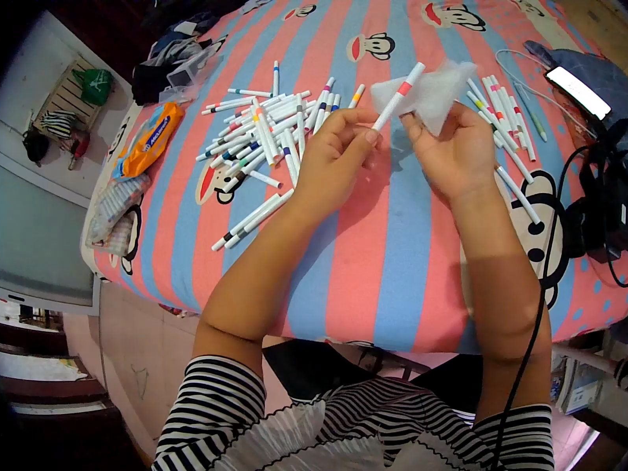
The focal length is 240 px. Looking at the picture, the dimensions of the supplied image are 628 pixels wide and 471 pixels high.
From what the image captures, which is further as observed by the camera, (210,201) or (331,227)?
(210,201)

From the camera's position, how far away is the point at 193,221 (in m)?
0.369

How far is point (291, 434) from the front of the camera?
16.9 centimetres

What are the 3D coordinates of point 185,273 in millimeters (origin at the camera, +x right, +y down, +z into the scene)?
(-216, 62, 360)

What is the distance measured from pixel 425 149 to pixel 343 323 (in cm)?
22.7

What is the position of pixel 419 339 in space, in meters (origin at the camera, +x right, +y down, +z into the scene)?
(0.132, 0.133, 0.265)

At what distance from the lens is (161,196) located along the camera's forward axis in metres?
0.408

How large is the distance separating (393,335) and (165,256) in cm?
38.9

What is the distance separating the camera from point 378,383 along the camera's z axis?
380 millimetres

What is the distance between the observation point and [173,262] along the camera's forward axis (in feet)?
1.210

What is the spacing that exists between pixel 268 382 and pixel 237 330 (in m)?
0.326

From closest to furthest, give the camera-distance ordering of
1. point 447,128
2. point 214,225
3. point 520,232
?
point 447,128 < point 520,232 < point 214,225

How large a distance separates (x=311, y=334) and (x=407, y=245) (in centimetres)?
18.0

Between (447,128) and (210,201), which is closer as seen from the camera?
(447,128)

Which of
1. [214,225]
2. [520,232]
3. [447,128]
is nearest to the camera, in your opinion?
[447,128]

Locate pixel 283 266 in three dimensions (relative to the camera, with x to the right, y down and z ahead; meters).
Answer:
(-0.033, 0.033, 0.262)

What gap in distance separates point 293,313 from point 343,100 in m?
0.336

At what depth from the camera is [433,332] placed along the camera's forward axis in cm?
25.5

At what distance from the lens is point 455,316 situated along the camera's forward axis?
0.243m

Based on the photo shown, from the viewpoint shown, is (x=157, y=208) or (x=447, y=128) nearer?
(x=447, y=128)

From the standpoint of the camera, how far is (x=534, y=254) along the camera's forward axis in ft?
0.692

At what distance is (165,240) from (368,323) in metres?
0.361

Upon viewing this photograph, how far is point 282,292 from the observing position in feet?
0.955
